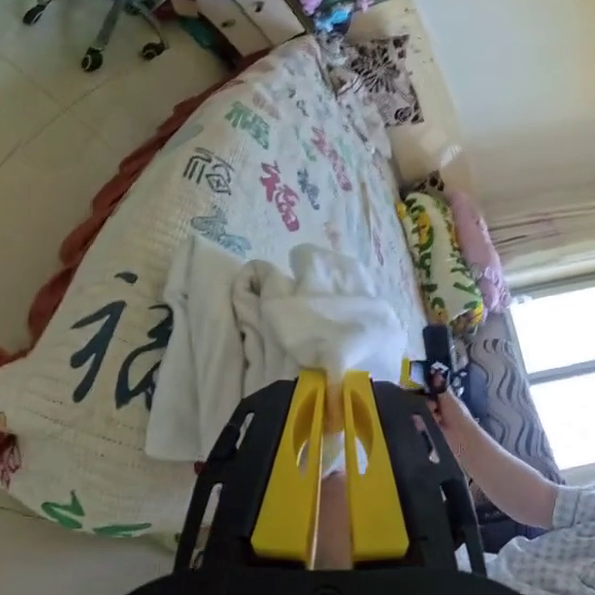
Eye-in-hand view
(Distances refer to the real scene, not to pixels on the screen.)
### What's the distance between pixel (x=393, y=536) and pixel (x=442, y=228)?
approx 196.4 centimetres

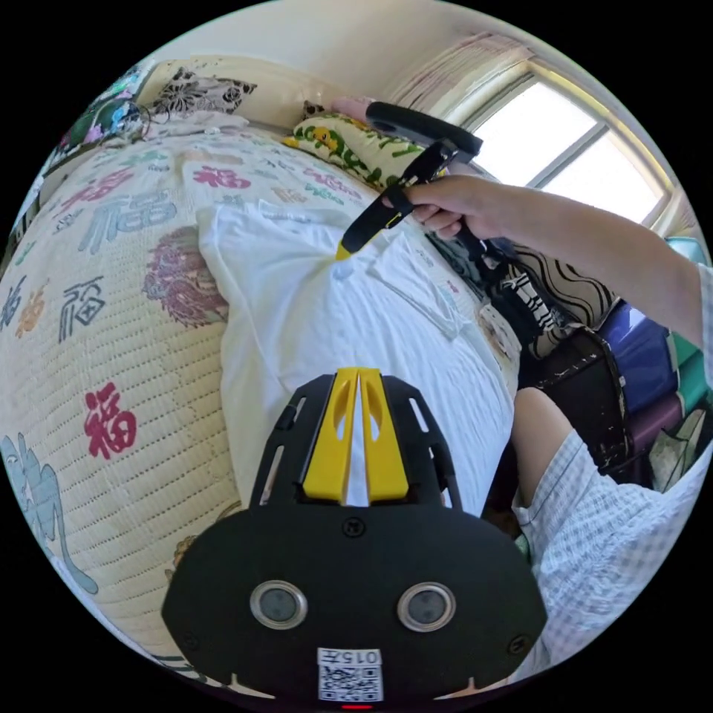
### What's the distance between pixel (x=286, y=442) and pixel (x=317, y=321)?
approx 15.4 centimetres

